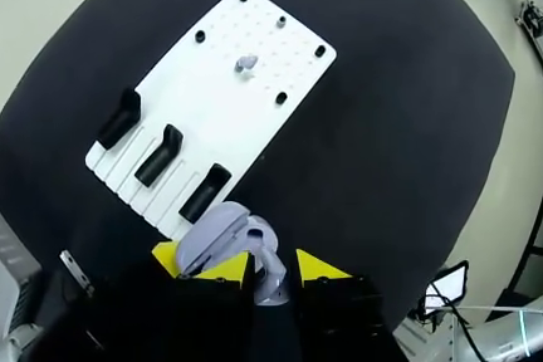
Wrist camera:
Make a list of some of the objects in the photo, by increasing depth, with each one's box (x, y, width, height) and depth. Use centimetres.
black plastic handle: [97, 89, 44, 61]; 23.8 cm
black plastic handle: [134, 124, 50, 63]; 24.3 cm
black plastic handle: [178, 163, 53, 61]; 25.4 cm
small gray plastic part: [235, 55, 23, 18]; 26.2 cm

